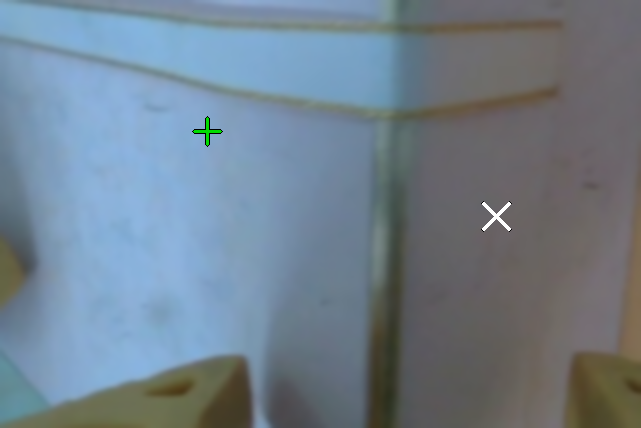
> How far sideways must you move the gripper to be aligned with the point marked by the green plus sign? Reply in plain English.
Approximately 2.9 cm to the left.
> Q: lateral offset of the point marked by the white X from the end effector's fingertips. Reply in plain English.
Estimate: 1.1 cm to the right.
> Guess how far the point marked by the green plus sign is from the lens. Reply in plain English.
About 9.3 cm from the camera.
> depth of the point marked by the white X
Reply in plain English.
Its depth is about 8.5 cm.
